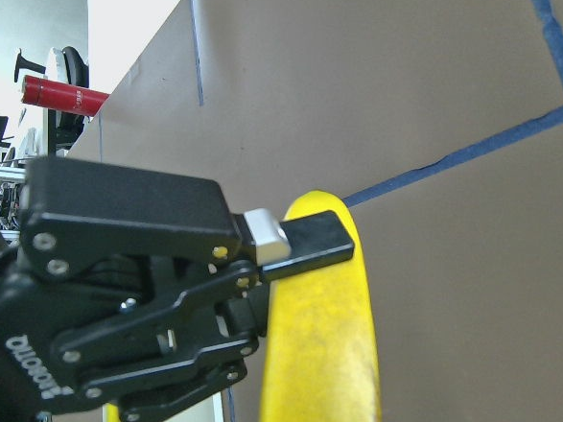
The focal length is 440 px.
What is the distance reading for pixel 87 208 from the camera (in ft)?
0.40

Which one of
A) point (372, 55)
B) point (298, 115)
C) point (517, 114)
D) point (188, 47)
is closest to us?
point (517, 114)

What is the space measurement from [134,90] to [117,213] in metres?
0.73

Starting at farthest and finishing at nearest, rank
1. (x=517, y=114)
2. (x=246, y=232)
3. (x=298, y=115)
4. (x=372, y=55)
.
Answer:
(x=298, y=115) → (x=372, y=55) → (x=517, y=114) → (x=246, y=232)

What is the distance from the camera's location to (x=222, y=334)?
171 mm

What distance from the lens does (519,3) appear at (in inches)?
11.07

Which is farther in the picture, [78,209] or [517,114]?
[517,114]

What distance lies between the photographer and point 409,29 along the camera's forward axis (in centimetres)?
34.5

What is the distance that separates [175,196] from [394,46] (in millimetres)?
280

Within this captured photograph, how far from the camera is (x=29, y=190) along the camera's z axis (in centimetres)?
12.2

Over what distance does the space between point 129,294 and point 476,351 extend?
237 millimetres

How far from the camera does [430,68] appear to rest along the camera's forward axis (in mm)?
328

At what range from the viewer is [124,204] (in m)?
0.13

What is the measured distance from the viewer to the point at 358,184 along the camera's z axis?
0.37 m

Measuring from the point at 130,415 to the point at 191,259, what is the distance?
7.5 centimetres

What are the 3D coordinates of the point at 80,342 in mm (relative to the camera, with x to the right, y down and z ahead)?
(-64, 42, 140)

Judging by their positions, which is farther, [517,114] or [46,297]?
[517,114]

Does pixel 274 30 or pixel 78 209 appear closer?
pixel 78 209

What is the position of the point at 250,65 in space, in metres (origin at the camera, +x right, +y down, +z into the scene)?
(-0.035, -0.168, 0.510)

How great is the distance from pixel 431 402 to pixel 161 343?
23.0 cm

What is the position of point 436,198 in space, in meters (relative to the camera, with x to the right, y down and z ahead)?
(0.111, -0.009, 0.316)

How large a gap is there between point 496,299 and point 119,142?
0.72m

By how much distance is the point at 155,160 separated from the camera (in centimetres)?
69.5
